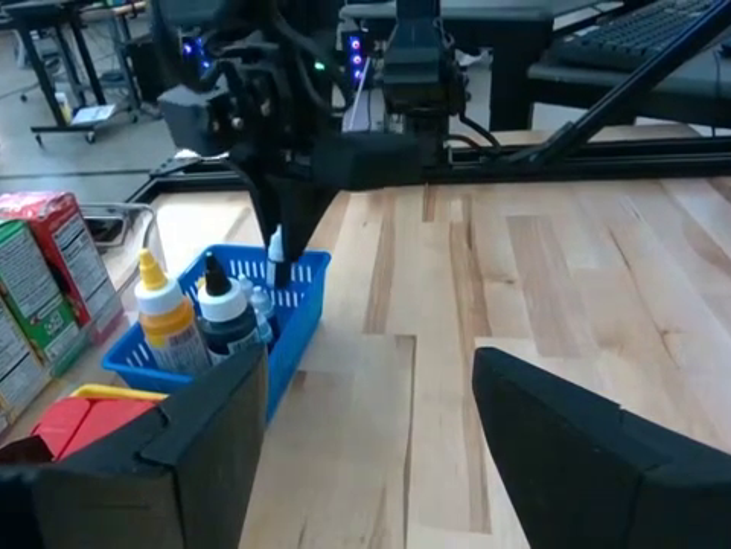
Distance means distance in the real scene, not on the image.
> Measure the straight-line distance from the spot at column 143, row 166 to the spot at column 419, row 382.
~320.7 cm.
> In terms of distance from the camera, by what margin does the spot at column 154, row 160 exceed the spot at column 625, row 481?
~311.6 cm.
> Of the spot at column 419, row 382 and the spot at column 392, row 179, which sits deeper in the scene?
The spot at column 419, row 382.
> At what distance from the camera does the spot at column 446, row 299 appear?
~42.7 cm.
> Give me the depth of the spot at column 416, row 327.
~40.1 cm.
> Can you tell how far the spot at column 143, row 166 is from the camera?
~309.1 cm.
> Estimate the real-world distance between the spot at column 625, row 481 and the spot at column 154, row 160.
~351.9 cm.
